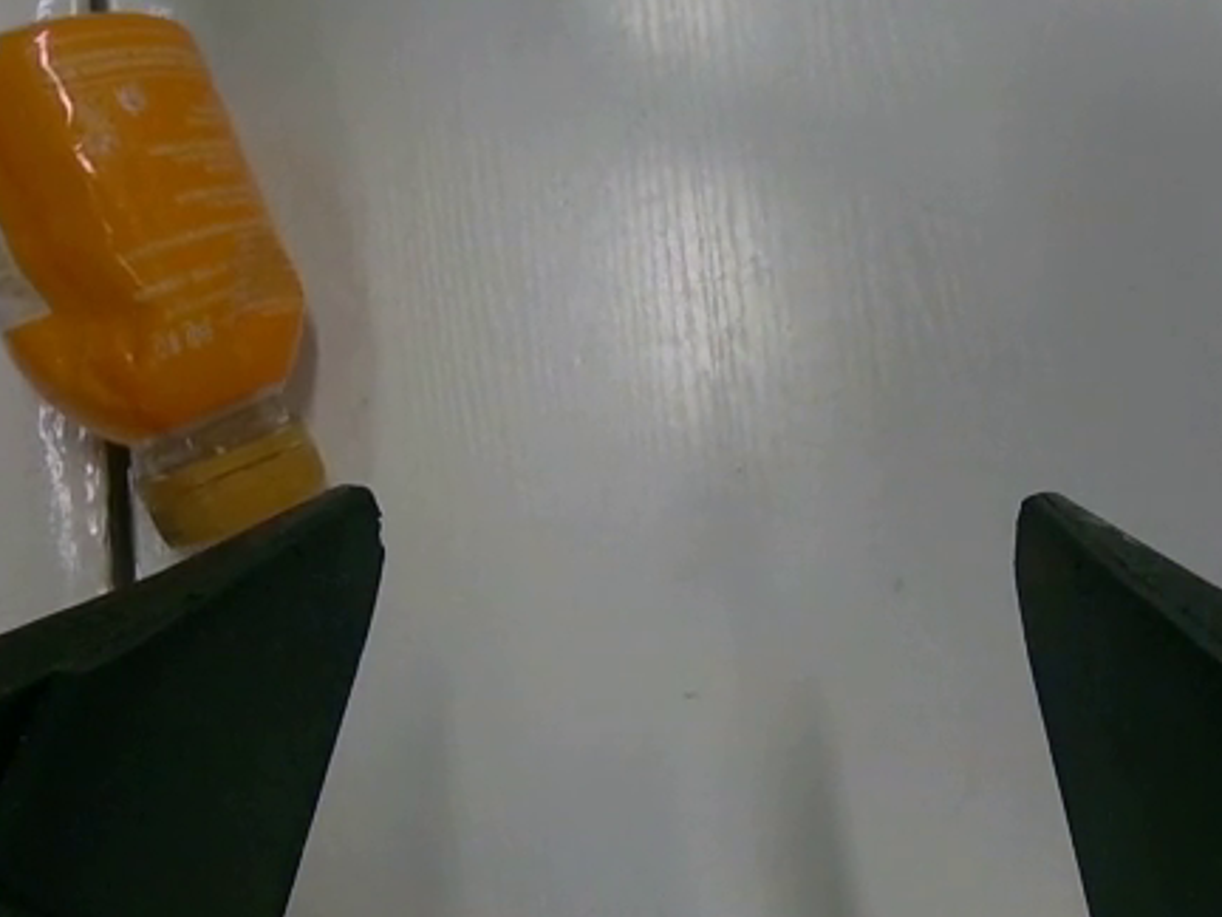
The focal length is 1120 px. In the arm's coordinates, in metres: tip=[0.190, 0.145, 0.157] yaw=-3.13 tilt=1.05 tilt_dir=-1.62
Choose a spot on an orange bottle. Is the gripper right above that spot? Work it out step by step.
Orange bottle: pixel (72, 140)
Where the gripper would land: (659, 545)
Gap right in the image ≈ -0.126 m
Gap up in the image ≈ 0.080 m
Image right, in the arm's axes = (cos(yaw), sin(yaw)) = (cos(-3.13), sin(-3.13)) = (-1.000, -0.012)
Image up, in the arm's axes = (-sin(yaw), cos(yaw)) = (0.012, -1.000)
Move = gap right · image right + gap up · image up = -0.126 · (-1.000, -0.012) + 0.080 · (0.012, -1.000) = (0.127, -0.078) m
Goal = tip + move = (0.190, 0.145) + (0.127, -0.078) = (0.317, 0.067) m
Distance to move = √(0.127² + (-0.078)²) = 0.149 m
Lined up (within 0.02 m)? 0.149 ≥ 0.02, so no
